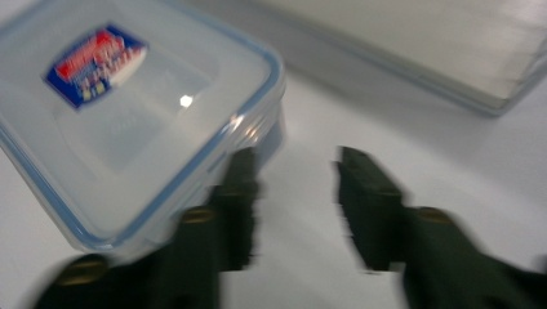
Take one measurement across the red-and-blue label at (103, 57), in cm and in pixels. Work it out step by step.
Real size ≈ 4.9 cm
Endpoints: (63, 97), (127, 34)
Apparent size = √((127 − 63)² + (97 − 34)²) = 90 px
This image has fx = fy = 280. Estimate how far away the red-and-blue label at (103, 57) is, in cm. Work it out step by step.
Distance from the camera = focal length × real size / apparent size = 280 × 4.9 / 90 = 15.2 cm
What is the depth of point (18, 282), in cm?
17.9
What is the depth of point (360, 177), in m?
0.08
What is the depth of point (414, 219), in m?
0.07
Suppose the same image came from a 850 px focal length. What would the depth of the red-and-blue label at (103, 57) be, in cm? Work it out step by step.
Distance from the camera = focal length × real size / apparent size = 850 × 4.9 / 90 = 46.3 cm
